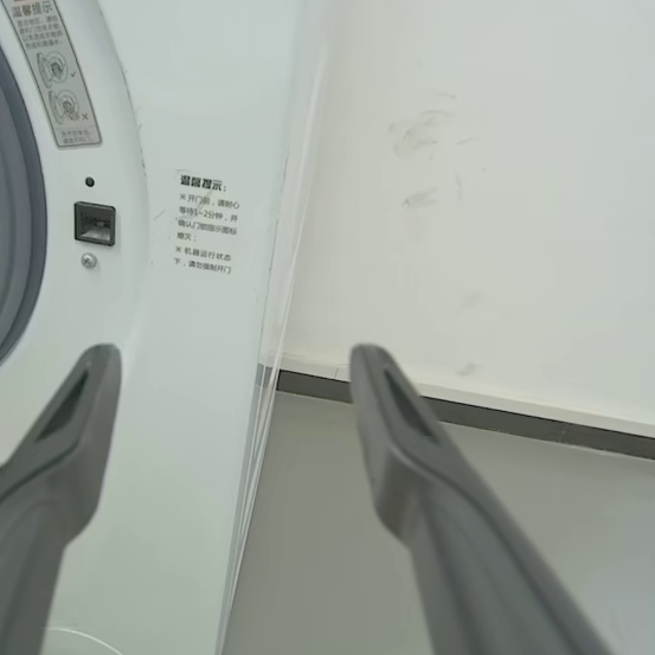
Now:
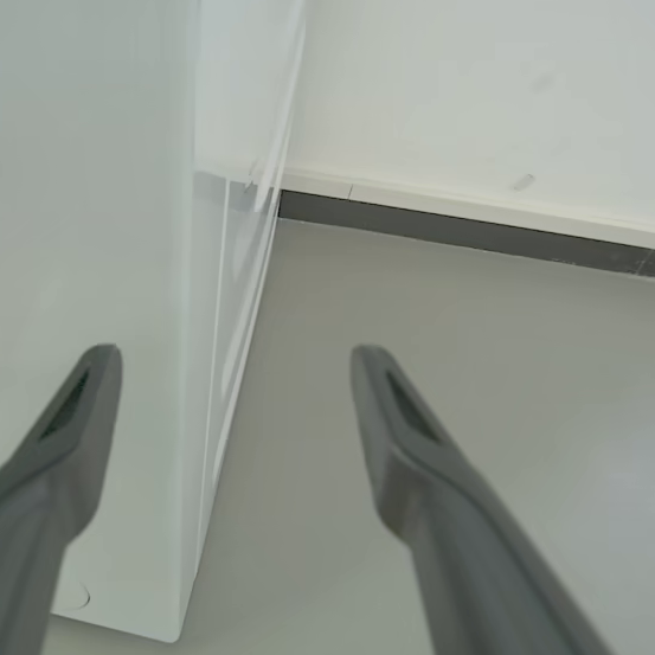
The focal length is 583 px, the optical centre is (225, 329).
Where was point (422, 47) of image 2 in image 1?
[382, 274]
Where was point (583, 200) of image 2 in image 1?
[515, 385]
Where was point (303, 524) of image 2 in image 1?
[299, 645]
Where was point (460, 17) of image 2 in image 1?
[408, 255]
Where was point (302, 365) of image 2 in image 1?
[297, 516]
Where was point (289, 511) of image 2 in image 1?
[288, 635]
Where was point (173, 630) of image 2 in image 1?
out of view
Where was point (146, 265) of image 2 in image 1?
[225, 453]
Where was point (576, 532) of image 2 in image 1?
out of view
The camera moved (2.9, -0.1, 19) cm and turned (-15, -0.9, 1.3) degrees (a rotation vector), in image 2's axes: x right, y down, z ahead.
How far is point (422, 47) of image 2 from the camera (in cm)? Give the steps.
Same point in image 1: (382, 274)
Lens distortion: small
Without the rotation = (382, 274) rotated by (15, 0.9, -1.3) degrees = (399, 108)
Parallax in y = 108 - 47 = 61 px
Pixels from centre = 108 - 329 = -221 px
Depth = (focal length * move down - pixels from centre * move ahead) / parallax = (583 * (-0.1) - (-221) * 19) / 61 = (-58.3 - (-4199)) / 61 = 4140.7 / 61 = 67.9 cm
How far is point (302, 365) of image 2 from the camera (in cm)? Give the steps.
Same point in image 1: (297, 516)
Lens distortion: small
Without the rotation = (297, 516) rotated by (15, 0.9, -1.3) degrees = (305, 356)
Parallax in y = 356 - 365 = -9 px, too small to triangulate
Depth ≈ 63.7 cm
